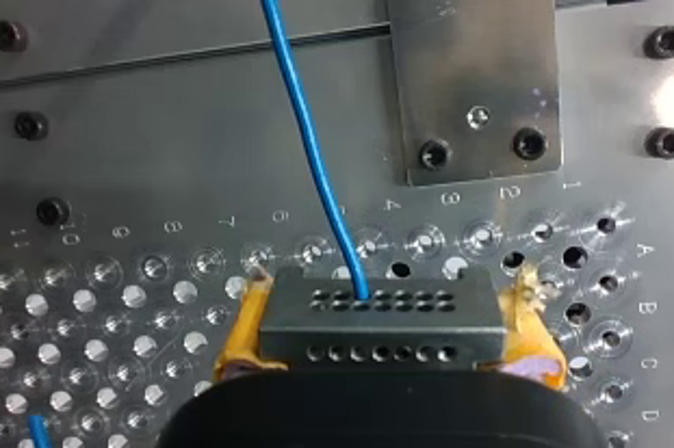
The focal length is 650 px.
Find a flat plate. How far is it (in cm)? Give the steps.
Location: (475, 87)
Edge pixels: (399, 93), (557, 84)
Apparent size = √((557 - 399)² + (93 - 84)²) = 158 px
Actual size ≈ 5.1 cm
Depth = focal length · actual size / apparent size = 650 · 5.1 / 158 = 21.0 cm
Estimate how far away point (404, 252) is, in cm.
23.1
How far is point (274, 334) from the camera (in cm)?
11.6
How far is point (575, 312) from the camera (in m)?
0.233
